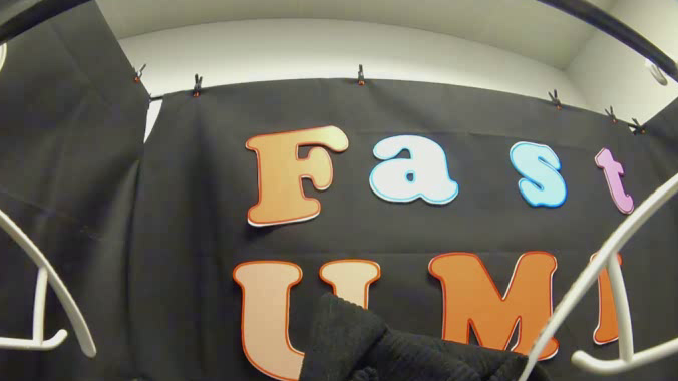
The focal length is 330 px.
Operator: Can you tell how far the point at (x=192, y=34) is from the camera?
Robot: About 172.0 centimetres from the camera.
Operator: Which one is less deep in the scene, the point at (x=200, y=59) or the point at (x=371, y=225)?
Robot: The point at (x=371, y=225) is nearer.
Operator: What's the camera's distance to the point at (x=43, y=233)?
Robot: It's 43.0 centimetres away.
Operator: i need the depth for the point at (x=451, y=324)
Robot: I'd estimate 55.2 centimetres.
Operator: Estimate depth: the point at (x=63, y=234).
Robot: Roughly 49.1 centimetres.
